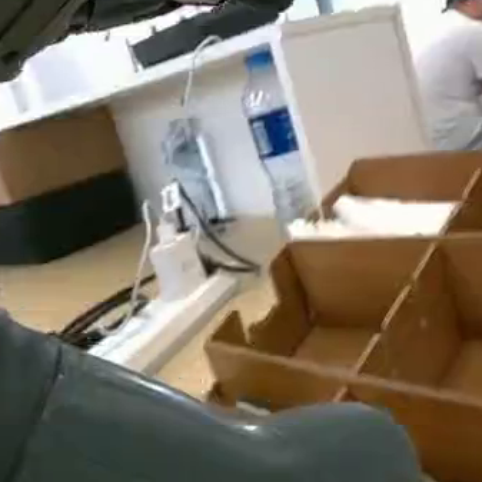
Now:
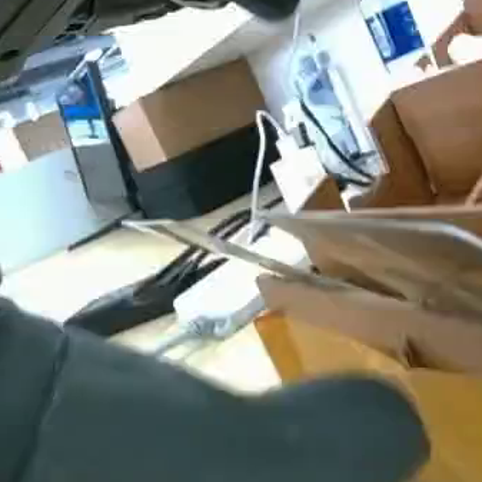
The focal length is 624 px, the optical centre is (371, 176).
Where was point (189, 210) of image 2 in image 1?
[28, 259]
